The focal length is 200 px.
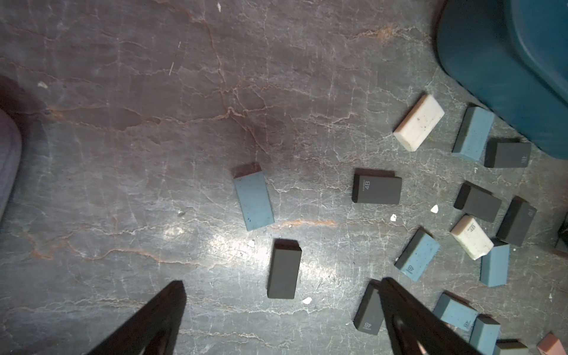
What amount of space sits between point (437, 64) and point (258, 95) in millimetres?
173

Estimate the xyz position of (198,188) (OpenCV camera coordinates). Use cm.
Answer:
(-7.0, 1.0, 16.8)

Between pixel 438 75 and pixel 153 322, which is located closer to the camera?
pixel 153 322

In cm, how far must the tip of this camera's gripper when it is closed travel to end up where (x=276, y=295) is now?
10.0

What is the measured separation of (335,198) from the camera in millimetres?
189

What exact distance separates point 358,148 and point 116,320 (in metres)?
0.254

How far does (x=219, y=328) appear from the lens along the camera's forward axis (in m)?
0.185

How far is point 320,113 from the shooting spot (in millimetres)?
177

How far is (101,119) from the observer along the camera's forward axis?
150mm

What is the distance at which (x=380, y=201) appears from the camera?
0.187 m

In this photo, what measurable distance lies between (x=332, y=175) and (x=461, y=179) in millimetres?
144

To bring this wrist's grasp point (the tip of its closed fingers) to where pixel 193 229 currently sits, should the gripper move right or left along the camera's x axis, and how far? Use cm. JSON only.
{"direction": "left", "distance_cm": 7.6}

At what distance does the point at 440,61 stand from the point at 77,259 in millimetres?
348

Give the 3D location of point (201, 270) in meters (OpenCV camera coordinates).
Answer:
(-0.071, 0.078, 0.176)

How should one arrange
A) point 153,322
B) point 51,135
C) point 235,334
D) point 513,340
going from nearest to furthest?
point 153,322 < point 51,135 < point 235,334 < point 513,340

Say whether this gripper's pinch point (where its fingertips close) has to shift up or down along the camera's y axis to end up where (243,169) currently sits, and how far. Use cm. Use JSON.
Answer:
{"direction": "up", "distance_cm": 5.5}

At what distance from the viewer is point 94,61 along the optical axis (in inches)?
5.70

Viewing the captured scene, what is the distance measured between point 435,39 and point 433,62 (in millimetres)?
19

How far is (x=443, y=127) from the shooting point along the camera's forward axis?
0.652ft

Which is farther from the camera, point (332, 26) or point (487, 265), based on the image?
point (487, 265)

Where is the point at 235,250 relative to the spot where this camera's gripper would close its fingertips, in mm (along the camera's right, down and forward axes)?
(-42, 12, 84)

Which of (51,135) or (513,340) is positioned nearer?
(51,135)

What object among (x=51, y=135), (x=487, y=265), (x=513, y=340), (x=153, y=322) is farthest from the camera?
(x=513, y=340)

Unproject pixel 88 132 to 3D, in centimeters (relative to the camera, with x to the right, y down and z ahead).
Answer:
(-14.5, -3.1, 14.9)

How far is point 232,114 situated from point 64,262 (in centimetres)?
17.3

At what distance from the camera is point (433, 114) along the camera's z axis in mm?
184

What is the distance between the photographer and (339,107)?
0.179 metres
